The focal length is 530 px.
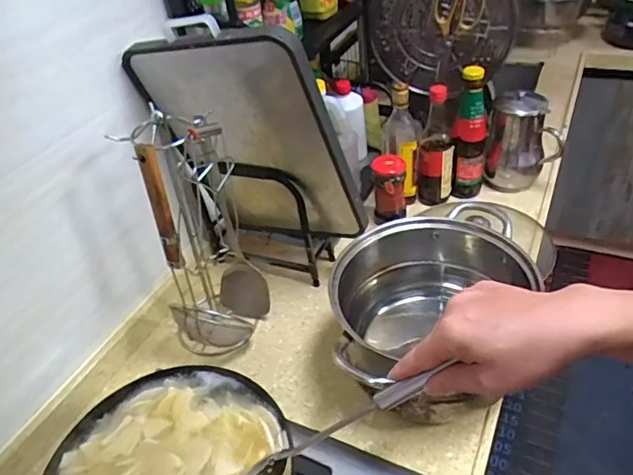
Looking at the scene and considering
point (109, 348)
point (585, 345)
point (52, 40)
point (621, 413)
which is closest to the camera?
point (585, 345)

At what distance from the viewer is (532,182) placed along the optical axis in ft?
3.742

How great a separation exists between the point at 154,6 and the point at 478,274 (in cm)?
64.1

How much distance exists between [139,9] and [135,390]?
53.2 centimetres

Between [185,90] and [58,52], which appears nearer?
[58,52]

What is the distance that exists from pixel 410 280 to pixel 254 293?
27.1 centimetres

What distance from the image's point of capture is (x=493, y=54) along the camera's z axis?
117.3cm

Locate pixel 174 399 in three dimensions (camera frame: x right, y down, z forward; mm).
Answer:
(-179, 204, 665)

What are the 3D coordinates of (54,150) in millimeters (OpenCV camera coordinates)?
(-353, -117, 708)

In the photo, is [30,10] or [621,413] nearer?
[30,10]

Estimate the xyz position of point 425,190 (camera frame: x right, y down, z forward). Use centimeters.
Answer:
(23.4, -10.1, 113.0)

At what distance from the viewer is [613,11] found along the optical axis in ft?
5.639

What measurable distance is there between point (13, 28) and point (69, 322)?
1.371 ft

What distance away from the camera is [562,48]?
176.2cm

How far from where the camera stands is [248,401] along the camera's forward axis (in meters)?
0.646

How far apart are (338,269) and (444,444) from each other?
0.910 feet

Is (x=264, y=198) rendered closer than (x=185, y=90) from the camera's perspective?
No

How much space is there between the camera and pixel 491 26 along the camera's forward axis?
1081 mm

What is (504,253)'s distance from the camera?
2.464 feet

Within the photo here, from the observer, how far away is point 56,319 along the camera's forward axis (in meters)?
0.782

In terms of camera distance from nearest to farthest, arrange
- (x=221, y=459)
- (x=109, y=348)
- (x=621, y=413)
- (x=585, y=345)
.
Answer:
1. (x=585, y=345)
2. (x=221, y=459)
3. (x=109, y=348)
4. (x=621, y=413)

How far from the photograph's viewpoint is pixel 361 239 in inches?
31.84

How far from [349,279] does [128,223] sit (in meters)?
0.364
